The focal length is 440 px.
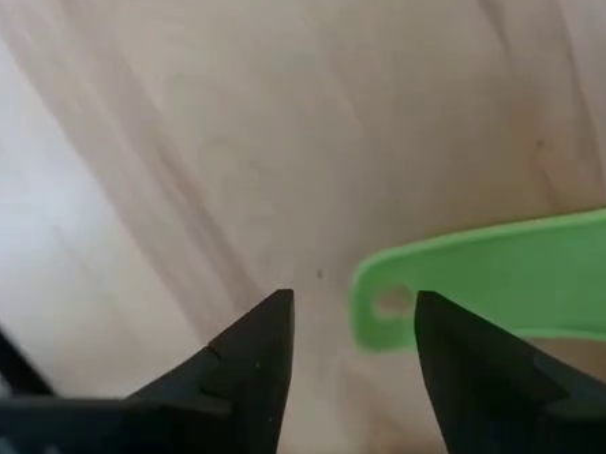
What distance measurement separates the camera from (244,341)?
71 millimetres

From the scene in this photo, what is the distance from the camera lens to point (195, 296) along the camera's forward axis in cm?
13.6

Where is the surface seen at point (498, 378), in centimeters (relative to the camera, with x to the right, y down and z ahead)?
(2.9, 2.2, 6.2)

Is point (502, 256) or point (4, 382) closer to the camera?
point (502, 256)

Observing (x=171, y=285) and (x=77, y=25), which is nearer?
(x=77, y=25)

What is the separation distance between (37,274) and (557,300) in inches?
6.16

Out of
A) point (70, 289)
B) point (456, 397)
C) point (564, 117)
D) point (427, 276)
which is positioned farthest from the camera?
point (70, 289)

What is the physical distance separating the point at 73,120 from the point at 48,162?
16 millimetres

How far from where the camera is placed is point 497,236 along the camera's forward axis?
0.113m

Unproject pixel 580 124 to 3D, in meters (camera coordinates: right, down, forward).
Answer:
(0.065, -0.024, 0.100)

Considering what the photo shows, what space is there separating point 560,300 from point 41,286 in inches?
6.19

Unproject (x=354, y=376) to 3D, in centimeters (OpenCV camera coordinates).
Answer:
(1.6, 4.8, 13.9)

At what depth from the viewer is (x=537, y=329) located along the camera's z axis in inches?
4.77

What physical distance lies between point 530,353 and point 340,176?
63mm

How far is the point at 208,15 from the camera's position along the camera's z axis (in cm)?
10.2

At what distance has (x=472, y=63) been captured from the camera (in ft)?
0.321

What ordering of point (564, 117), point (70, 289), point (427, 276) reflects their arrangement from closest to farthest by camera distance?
point (564, 117), point (427, 276), point (70, 289)

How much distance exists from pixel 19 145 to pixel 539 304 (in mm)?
151

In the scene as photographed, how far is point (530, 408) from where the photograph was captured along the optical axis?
0.055 m

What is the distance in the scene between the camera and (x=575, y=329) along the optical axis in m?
0.120

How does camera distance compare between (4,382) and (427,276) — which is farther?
(4,382)

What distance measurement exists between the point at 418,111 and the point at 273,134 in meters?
0.036

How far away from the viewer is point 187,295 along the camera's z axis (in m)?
0.136
